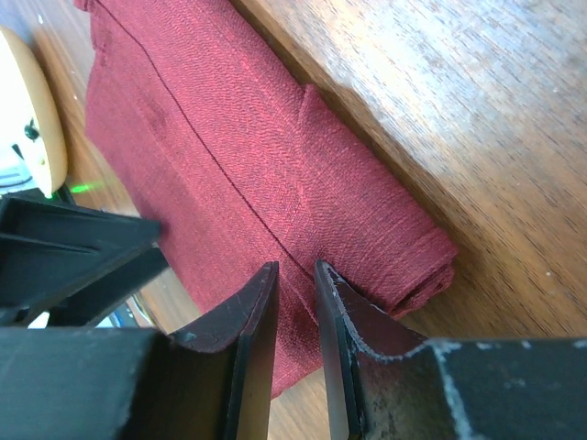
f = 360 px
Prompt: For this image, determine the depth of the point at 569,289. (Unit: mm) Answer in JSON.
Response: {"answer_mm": 90}

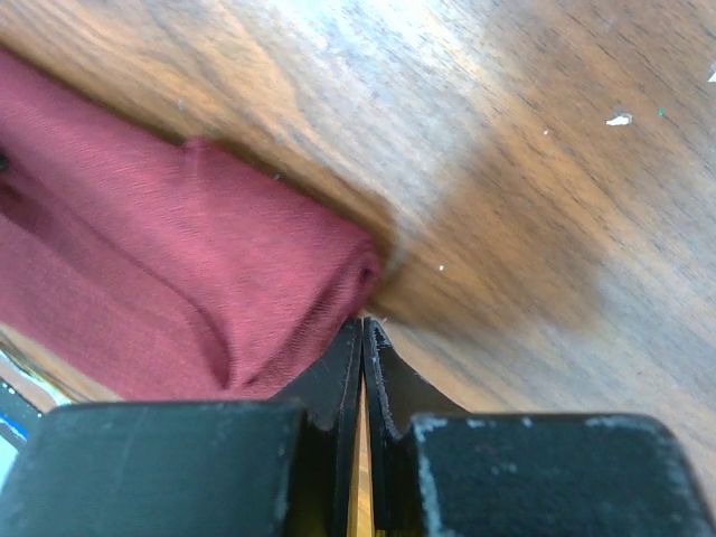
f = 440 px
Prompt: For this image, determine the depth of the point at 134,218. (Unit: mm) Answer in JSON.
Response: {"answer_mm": 165}

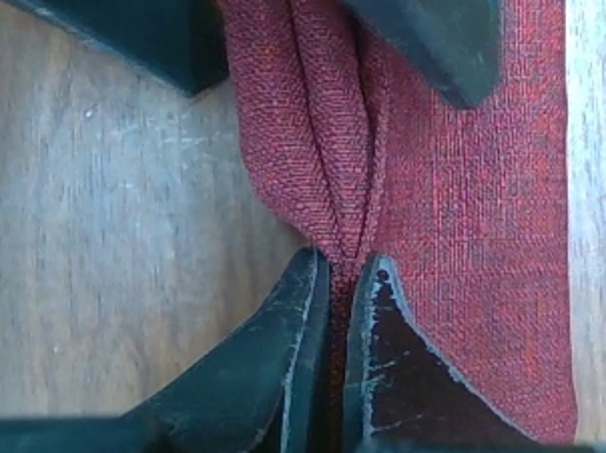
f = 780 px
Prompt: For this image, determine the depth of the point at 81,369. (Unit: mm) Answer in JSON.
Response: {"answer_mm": 189}

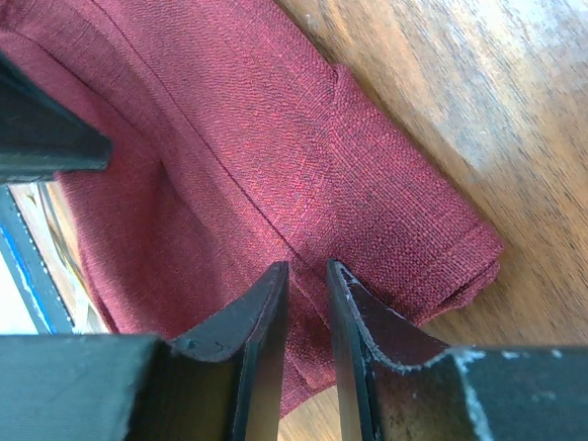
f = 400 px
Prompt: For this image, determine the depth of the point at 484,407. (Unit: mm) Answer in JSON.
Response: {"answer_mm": 31}

